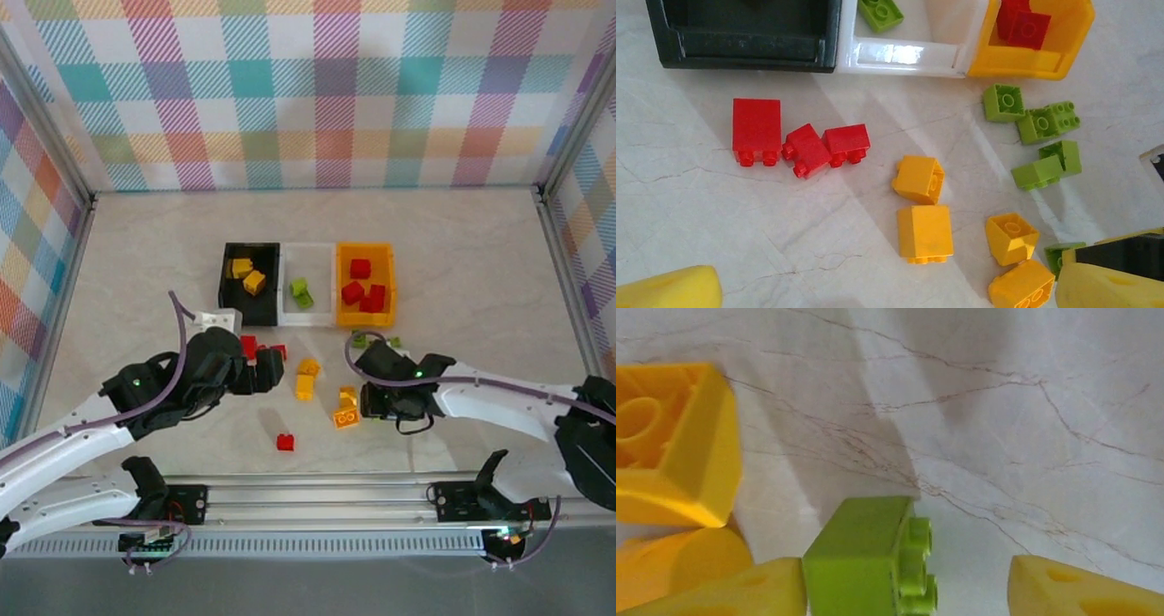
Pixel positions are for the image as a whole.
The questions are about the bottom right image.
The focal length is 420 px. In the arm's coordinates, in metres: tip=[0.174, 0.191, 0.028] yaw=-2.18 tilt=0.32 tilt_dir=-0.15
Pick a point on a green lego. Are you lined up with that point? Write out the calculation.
Green lego: at (860, 585)
Spot straight below the gripper: (906, 578)
Offset right in the image ≈ -0.006 m
Offset up in the image ≈ 0.004 m
Image right, in the arm's axes = (cos(yaw), sin(yaw)) = (cos(-2.18), sin(-2.18)) = (-0.572, -0.820)
Image up, in the arm's axes = (-sin(yaw), cos(yaw)) = (0.820, -0.572)
Move = offset right · image right + offset up · image up = -0.006 · (-0.572, -0.820) + 0.004 · (0.820, -0.572) = (0.007, 0.003) m
Goal = tip + move = (0.174, 0.191) + (0.007, 0.003) = (0.181, 0.194) m
Length of the move = √(0.007² + 0.003²) = 0.008 m
Lined up (within 0.02 m)? 0.008 < 0.02, so yes
